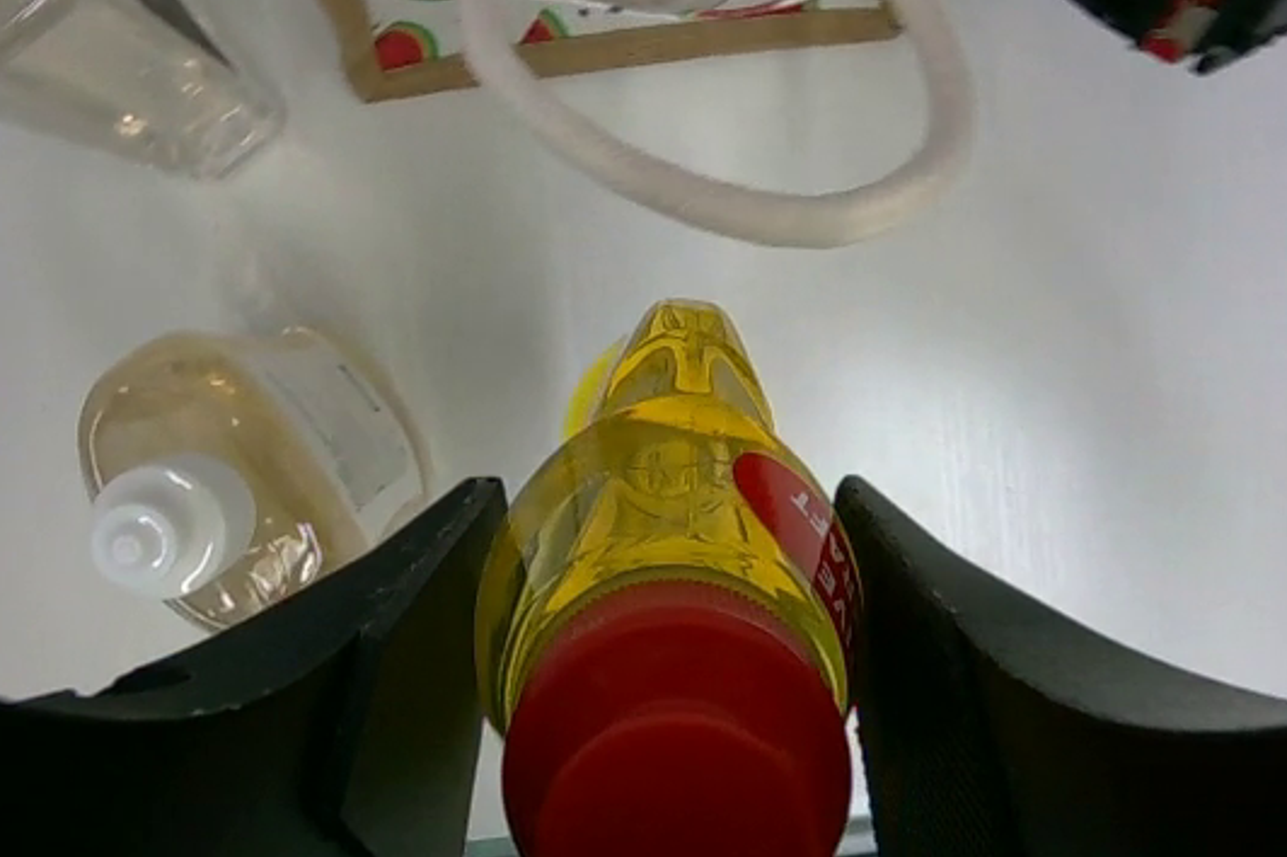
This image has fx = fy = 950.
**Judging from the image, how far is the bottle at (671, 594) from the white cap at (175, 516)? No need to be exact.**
Close to 0.16 metres.

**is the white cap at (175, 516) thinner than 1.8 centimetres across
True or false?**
False.

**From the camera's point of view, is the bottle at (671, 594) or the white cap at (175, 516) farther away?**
I'd go with the white cap.

